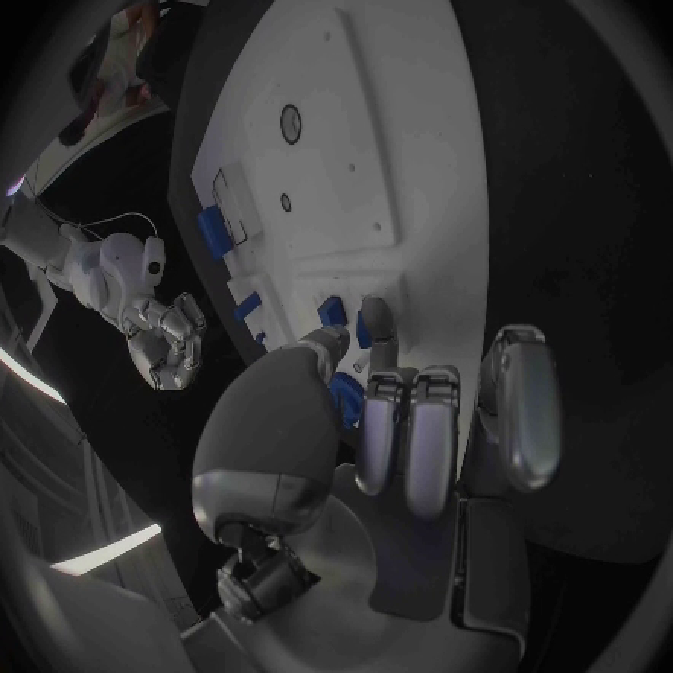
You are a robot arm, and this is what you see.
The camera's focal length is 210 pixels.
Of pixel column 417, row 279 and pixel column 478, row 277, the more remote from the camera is pixel column 417, row 279.
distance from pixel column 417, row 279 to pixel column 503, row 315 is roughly six centimetres
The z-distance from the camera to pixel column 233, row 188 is eighteen centimetres.
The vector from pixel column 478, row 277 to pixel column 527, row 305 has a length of three centimetres.
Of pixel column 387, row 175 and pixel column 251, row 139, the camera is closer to pixel column 387, row 175.
